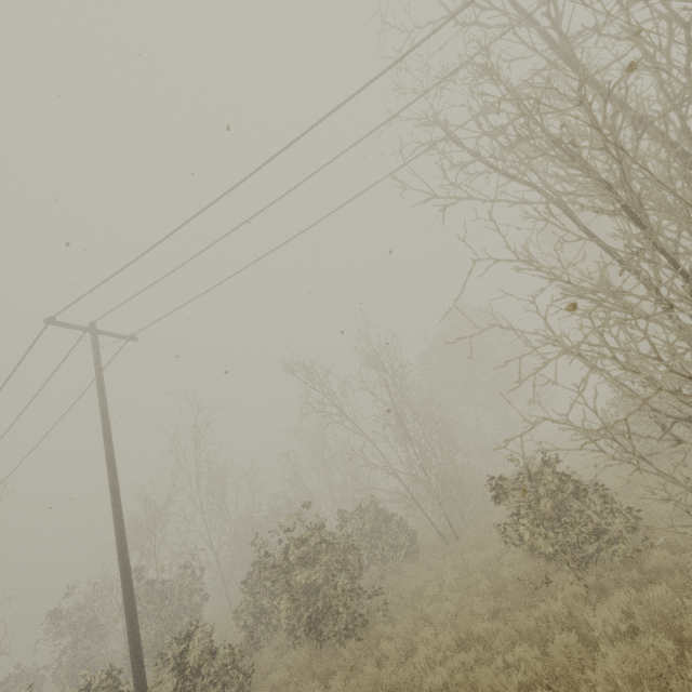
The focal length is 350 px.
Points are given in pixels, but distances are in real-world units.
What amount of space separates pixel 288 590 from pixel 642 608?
893cm

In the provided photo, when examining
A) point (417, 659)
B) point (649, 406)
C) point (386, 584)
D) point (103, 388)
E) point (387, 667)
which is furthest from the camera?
point (386, 584)

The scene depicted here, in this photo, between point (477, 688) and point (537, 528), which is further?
point (537, 528)

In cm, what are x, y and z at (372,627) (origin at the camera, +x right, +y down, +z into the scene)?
(76, 808, 992)

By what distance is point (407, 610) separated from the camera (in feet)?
30.4

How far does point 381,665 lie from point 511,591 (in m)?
3.62

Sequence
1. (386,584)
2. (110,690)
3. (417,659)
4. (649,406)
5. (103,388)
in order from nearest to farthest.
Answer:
(649,406) < (417,659) < (110,690) < (103,388) < (386,584)

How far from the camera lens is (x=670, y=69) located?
5305mm

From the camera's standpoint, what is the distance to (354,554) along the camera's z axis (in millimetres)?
11000

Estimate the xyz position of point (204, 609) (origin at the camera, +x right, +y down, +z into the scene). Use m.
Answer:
(-10.49, 19.57, 25.72)

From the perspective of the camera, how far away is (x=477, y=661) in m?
6.67

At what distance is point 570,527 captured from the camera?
25.5 ft

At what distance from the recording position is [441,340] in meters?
34.2

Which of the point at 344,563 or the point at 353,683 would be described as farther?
the point at 344,563

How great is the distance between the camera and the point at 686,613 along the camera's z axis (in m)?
5.50

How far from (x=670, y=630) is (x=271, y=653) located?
11.0m

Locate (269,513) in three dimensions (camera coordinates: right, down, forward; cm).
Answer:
(-617, 1351, 2798)

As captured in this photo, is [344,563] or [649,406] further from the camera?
[344,563]

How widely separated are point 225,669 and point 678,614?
32.2 ft

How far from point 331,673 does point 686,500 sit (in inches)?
361

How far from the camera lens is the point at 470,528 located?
15.0m

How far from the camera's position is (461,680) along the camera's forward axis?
5.62 meters

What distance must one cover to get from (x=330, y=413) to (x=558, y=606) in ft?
36.8
